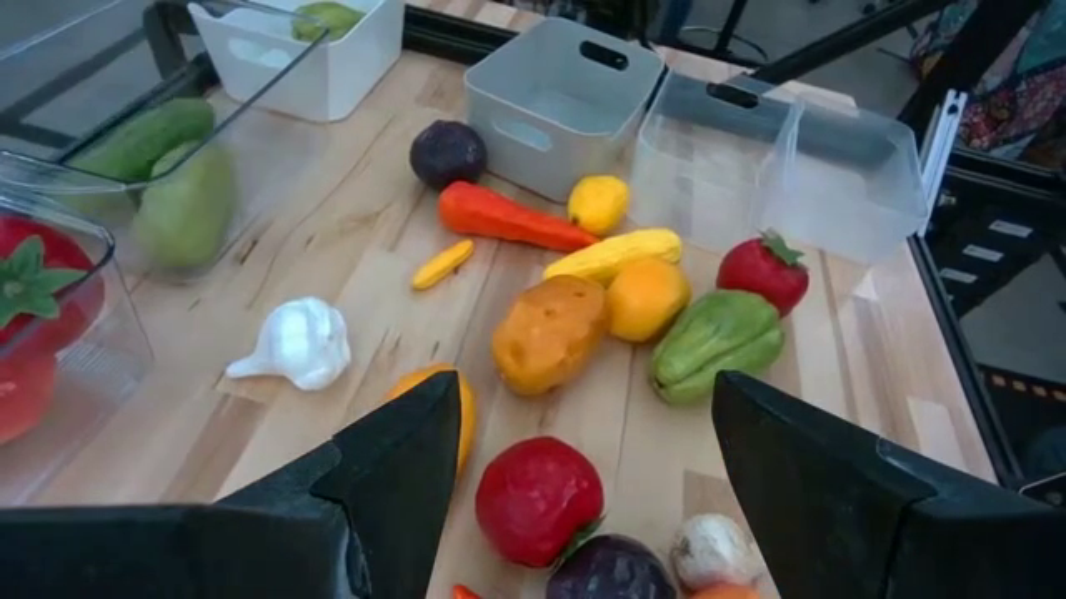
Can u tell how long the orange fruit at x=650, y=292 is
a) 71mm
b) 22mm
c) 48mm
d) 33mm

a

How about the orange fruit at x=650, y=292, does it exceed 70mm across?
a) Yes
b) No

b

